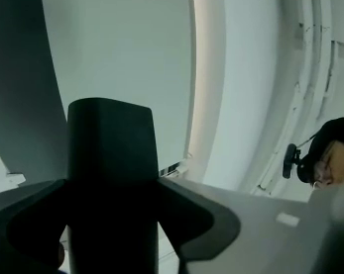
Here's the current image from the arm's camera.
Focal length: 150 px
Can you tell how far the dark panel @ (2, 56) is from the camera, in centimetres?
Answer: 16.6 cm.
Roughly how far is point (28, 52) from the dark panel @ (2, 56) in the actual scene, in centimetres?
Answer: 7.3 cm.
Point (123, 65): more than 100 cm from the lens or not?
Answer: No.
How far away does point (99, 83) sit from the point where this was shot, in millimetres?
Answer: 527 mm.
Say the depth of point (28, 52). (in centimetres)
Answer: 20.5 cm.
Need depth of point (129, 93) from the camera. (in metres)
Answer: 0.631 m.
